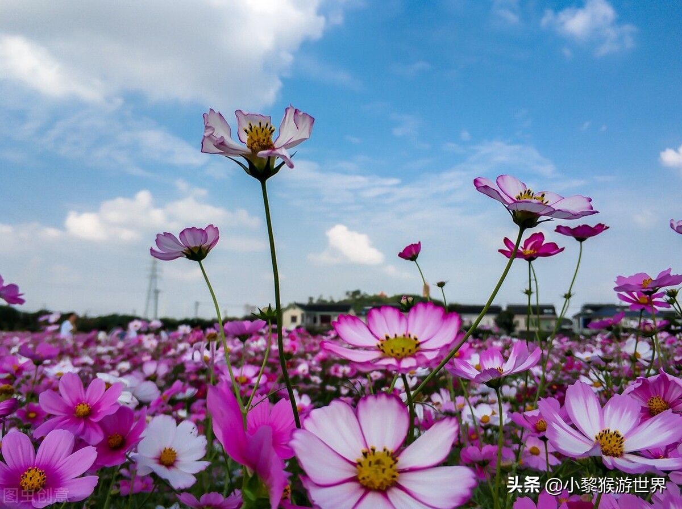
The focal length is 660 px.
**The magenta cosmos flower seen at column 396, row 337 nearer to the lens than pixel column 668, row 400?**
Yes

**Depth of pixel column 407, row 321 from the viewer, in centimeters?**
Around 34.1 centimeters

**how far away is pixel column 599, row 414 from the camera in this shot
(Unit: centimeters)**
Around 40.0 centimeters

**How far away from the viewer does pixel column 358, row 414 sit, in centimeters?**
Around 30.0 centimeters

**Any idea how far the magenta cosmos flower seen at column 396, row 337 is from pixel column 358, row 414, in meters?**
Around 0.049 meters

